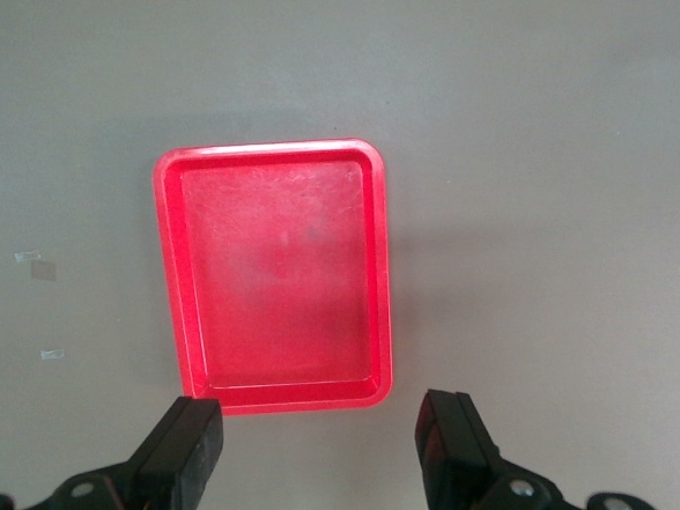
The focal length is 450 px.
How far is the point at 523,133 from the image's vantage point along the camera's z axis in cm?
53.0

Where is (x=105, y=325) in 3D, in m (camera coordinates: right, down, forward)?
(-0.302, 0.091, 0.581)

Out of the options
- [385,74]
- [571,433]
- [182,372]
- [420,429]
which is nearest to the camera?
[420,429]

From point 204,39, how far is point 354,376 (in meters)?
0.45

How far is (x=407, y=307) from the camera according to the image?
0.57 metres

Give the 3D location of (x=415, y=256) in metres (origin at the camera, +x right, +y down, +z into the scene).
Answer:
(0.095, 0.002, 0.561)

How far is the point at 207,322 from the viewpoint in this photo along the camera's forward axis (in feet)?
1.90

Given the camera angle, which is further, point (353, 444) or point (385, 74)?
point (353, 444)

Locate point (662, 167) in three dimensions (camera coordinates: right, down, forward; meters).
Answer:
(0.397, -0.108, 0.537)

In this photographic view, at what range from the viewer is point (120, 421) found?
1.996 feet

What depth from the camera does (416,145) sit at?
53.4cm

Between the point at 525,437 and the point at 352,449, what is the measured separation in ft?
0.80

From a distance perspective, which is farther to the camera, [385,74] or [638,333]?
[638,333]

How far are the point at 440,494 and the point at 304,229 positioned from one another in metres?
0.40

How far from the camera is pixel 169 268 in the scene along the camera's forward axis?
21.18 inches

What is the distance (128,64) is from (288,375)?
0.42 meters

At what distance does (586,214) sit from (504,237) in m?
0.11

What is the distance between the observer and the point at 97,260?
1.852 feet

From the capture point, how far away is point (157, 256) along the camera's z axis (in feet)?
1.85

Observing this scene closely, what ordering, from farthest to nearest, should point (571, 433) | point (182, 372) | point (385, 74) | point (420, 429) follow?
point (571, 433) > point (182, 372) > point (385, 74) > point (420, 429)

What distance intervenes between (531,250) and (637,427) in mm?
308

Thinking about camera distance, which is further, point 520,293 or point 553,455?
point 553,455

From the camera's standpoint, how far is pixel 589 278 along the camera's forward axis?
56.5 cm
